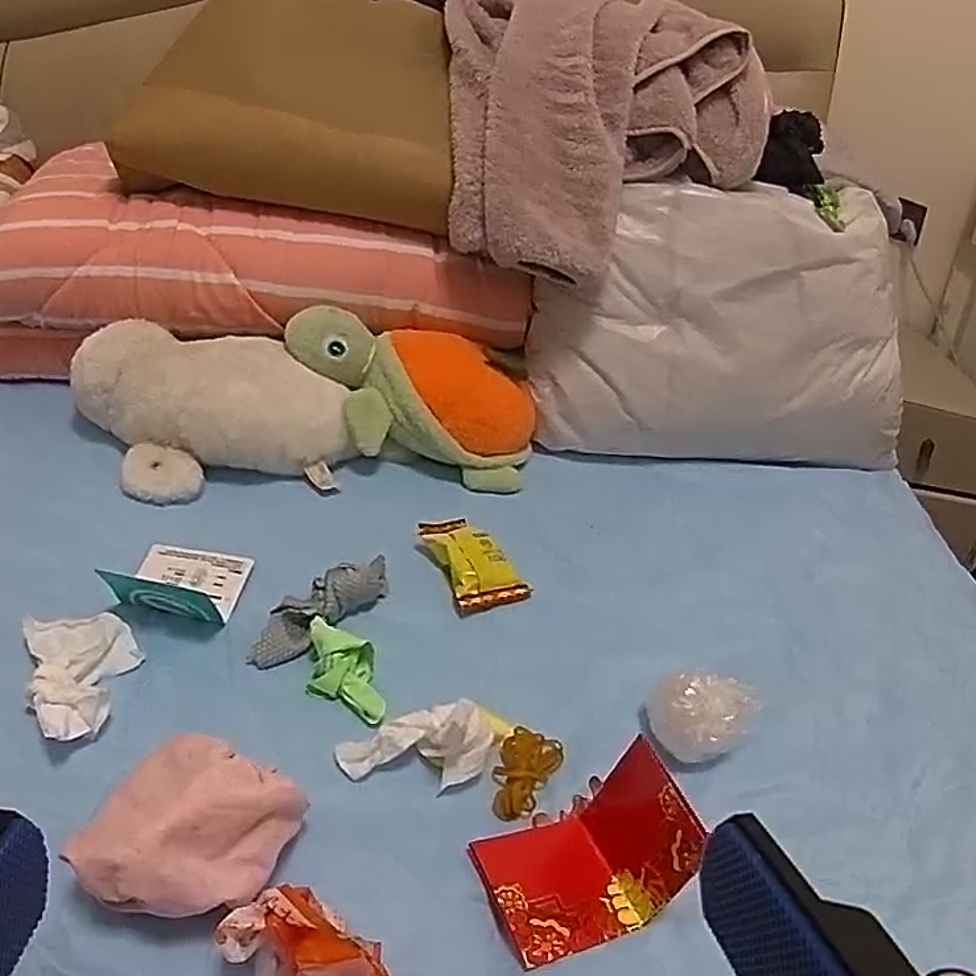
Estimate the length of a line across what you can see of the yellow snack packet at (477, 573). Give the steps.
Real span: about 8.6 cm
Edges: (445, 520), (498, 607)
Span in pixels = sqrt((498 - 445)^2 + (607 - 520)^2) = 102 px
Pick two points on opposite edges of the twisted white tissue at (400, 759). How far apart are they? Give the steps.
Real span: about 9.8 cm
Edges: (348, 776), (493, 730)
Span in pixels = sqrt((493 - 348)^2 + (776 - 730)^2) = 152 px
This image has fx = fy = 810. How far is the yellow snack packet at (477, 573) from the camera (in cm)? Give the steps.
Distance from the camera = focal length * real span / span in pixels = 810 * 8.6 / 102 = 68.3 cm
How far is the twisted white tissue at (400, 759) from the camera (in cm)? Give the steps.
Distance from the camera = focal length * real span / span in pixels = 810 * 9.8 / 152 = 52.2 cm
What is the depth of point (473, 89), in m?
0.705
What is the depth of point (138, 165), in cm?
74.6
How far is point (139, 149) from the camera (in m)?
0.728
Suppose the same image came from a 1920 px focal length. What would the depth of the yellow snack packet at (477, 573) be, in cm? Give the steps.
Distance from the camera = focal length * real span / span in pixels = 1920 * 8.6 / 102 = 161.9 cm
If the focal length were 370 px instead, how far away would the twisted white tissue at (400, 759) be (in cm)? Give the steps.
Distance from the camera = focal length * real span / span in pixels = 370 * 9.8 / 152 = 23.9 cm
